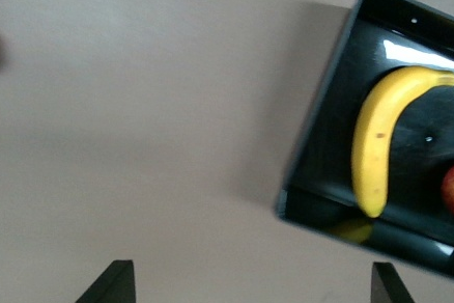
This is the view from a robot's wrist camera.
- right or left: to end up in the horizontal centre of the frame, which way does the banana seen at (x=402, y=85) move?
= left
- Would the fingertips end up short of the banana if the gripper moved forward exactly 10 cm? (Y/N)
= Y.
